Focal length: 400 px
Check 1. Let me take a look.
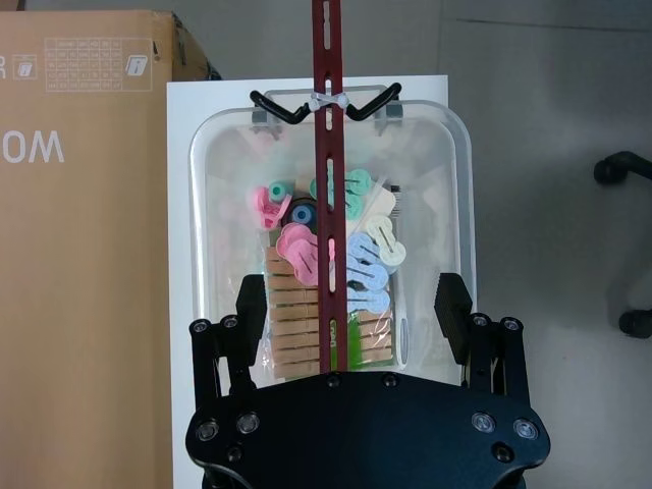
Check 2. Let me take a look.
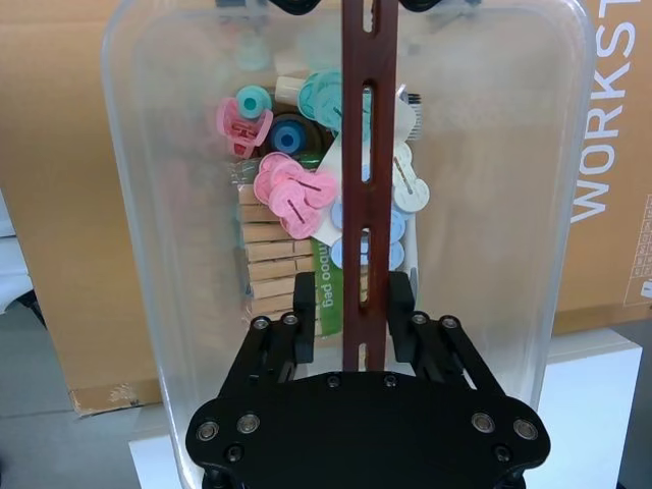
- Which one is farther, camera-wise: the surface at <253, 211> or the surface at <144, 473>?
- The surface at <144, 473>.
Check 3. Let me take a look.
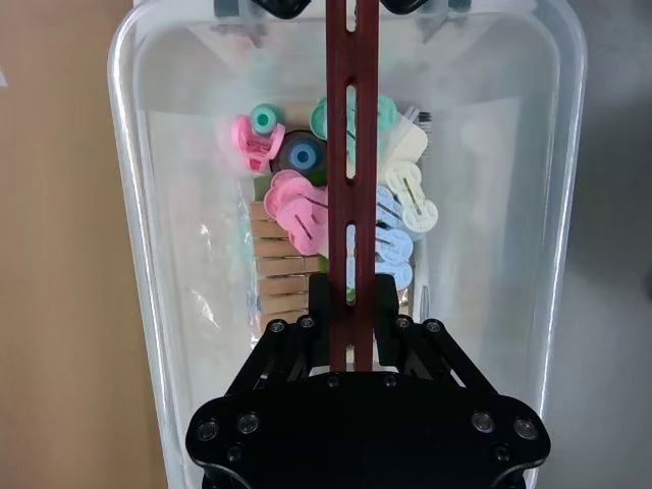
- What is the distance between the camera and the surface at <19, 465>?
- 47.0 cm.
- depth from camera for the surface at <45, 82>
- 35.0 cm.
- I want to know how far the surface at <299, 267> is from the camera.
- 31.7 cm.
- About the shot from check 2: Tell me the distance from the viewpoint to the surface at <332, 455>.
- 10.0 cm.
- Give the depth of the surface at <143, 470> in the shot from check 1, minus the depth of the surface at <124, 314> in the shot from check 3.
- 6.2 cm.
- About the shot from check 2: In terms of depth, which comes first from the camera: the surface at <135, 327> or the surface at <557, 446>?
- The surface at <135, 327>.
